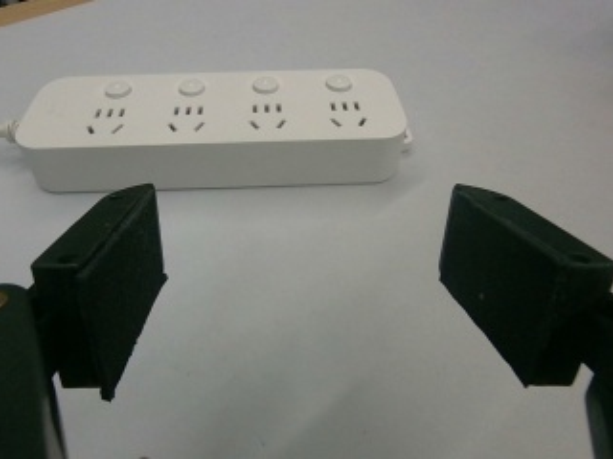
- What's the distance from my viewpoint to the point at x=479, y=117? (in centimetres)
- Roughly 28.2 cm from the viewpoint.
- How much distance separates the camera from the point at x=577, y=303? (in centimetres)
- Close to 7.8 cm.
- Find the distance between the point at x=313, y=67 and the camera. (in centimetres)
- The depth is 31.7 cm.
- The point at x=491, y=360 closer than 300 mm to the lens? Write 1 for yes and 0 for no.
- 1
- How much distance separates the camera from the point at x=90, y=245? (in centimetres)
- Roughly 7.4 cm from the viewpoint.
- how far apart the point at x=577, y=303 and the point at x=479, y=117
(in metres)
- Straight line: 0.232 m.
